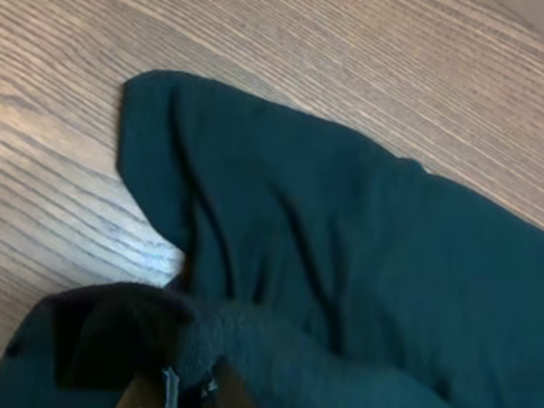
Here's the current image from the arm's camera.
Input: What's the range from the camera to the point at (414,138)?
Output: 0.386m
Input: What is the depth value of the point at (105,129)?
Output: 0.304m
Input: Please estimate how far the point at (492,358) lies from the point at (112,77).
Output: 0.278m
